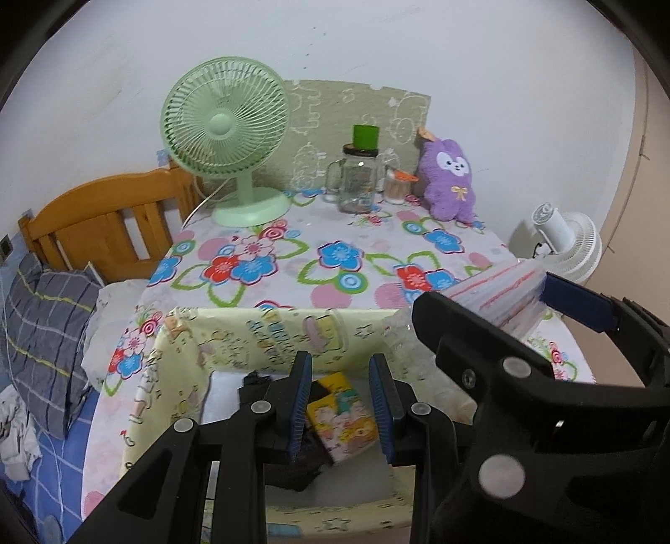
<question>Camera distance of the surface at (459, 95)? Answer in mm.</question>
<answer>Approx. 460 millimetres.</answer>
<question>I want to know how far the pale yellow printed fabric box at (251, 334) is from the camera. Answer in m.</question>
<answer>Approx. 0.198 metres.</answer>
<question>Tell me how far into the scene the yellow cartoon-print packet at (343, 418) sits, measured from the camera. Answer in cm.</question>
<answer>Approx. 19.5 centimetres.</answer>
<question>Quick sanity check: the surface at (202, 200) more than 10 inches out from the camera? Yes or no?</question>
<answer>Yes.</answer>
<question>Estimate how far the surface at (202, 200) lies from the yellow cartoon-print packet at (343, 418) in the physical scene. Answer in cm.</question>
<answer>Approx. 62.4 centimetres.</answer>
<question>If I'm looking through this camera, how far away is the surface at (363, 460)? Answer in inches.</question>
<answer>Approx. 7.4 inches.</answer>
